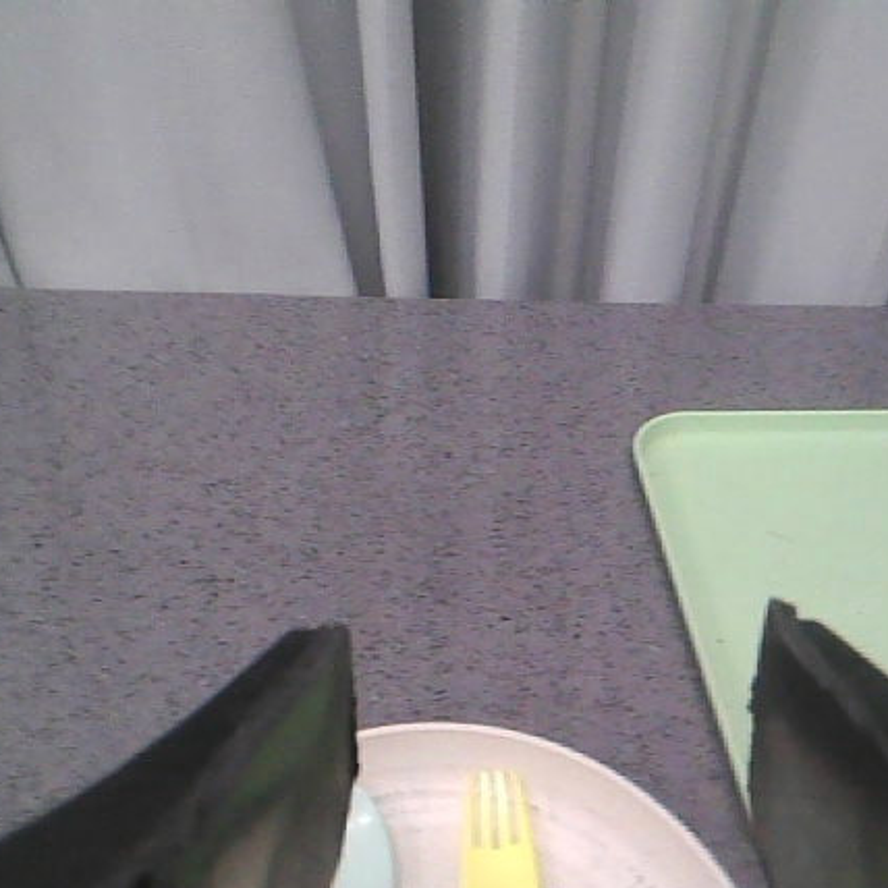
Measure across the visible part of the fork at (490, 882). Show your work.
Physical span ~ 2.6 cm
Opposite edges: (461, 882), (540, 882)
Span in the image = 540 - 461 = 79 px
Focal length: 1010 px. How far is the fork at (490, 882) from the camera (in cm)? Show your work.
Distance = focal length * physical span / span in the image = 1010 * 2.6 / 79 = 33.2 cm
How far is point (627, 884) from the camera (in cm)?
33.4
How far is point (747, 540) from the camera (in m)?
0.477
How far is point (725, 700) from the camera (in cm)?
40.1
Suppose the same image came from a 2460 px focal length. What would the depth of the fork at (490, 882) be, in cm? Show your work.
Distance = focal length * physical span / span in the image = 2460 * 2.6 / 79 = 81.0 cm
